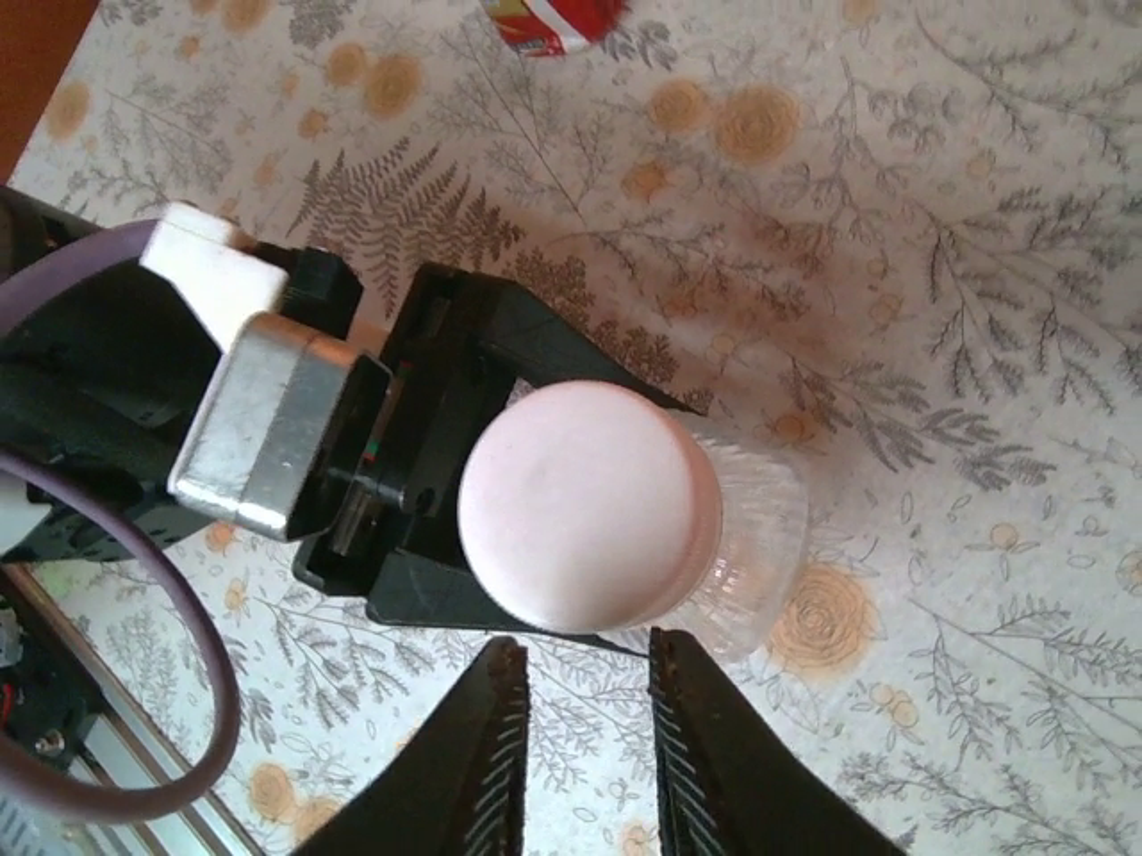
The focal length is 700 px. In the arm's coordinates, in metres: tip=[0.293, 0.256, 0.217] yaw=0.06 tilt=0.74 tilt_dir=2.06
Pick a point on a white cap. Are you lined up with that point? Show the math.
White cap: at (580, 509)
Where the gripper would land if lowered vertically: (607, 659)
Offset right in the image ≈ -0.003 m
Offset up in the image ≈ 0.022 m
Image right, in the arm's axes = (cos(yaw), sin(yaw)) = (cos(0.06), sin(0.06)) = (0.998, 0.060)
Image up, in the arm's axes = (-sin(yaw), cos(yaw)) = (-0.060, 0.998)
Move = offset right * image right + offset up * image up = -0.003 * (0.998, 0.060) + 0.022 * (-0.060, 0.998) = (-0.004, 0.022) m
Goal = tip + move = (0.293, 0.256) + (-0.004, 0.022) = (0.289, 0.278) m
Distance to move = sqrt((-0.004)^2 + 0.022^2) = 0.022 m
Lined up (within 0.02 m)? 0.022 >= 0.02, so no
